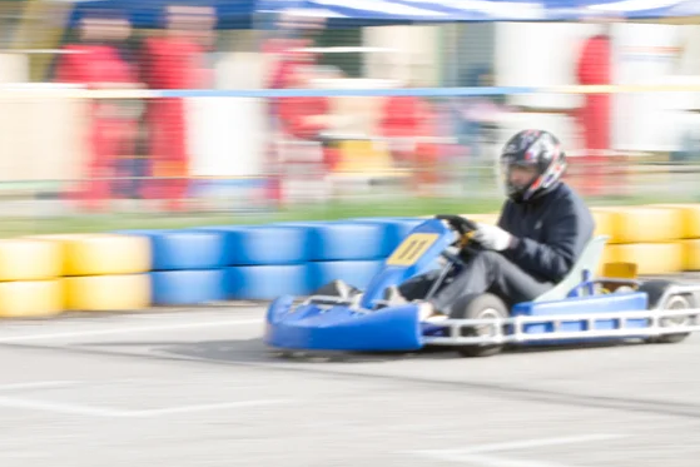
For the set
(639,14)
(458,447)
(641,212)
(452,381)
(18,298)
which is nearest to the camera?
(458,447)

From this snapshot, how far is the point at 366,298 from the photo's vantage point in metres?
7.90

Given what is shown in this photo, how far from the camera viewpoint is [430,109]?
12479 millimetres

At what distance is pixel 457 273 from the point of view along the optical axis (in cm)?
809

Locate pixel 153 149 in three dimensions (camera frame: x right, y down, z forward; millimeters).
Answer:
(-1323, -565, 11372)

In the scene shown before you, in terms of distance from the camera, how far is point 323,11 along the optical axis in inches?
567

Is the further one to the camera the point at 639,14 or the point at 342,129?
the point at 639,14

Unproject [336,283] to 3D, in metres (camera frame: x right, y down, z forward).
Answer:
(-0.07, 0.24, 8.15)

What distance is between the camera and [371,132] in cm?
1235

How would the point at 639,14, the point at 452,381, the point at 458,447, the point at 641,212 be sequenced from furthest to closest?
the point at 639,14 > the point at 641,212 > the point at 452,381 > the point at 458,447

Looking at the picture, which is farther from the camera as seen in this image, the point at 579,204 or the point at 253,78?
the point at 253,78

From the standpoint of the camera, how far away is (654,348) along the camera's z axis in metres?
8.35

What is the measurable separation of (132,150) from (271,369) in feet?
13.3

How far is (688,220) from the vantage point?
1211 centimetres

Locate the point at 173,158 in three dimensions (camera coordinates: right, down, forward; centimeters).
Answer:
(-119, -51, 1143)

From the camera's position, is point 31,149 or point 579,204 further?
point 31,149

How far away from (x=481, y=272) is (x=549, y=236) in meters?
0.57

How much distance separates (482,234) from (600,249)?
765 mm

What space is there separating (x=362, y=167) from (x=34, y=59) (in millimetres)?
2564

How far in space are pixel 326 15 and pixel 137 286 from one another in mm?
4671

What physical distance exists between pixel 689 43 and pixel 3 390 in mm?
9462

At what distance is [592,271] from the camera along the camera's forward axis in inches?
333

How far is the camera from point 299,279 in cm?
1069
